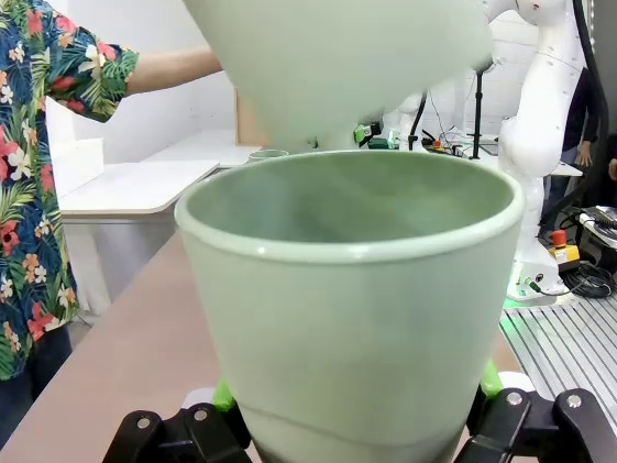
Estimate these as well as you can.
1. between the held cup at (348,319) and the surface at (98,256) which is further from camera
a. the surface at (98,256)
b. the held cup at (348,319)
a.
2. Please tell me the depth of the surface at (427,410) as seen from the camera.
a. 13.0 cm
b. 7.8 cm
b.
3. Does the surface at (289,196) lie farther from the camera than the surface at (35,294)?
a. No
b. Yes
a.
4. the depth at the surface at (532,182)?
a. 73.3 cm
b. 17.8 cm
c. 36.1 cm
a.
5. Does the surface at (547,117) sit beyond the 49 cm mark from the camera?
a. No
b. Yes
b.
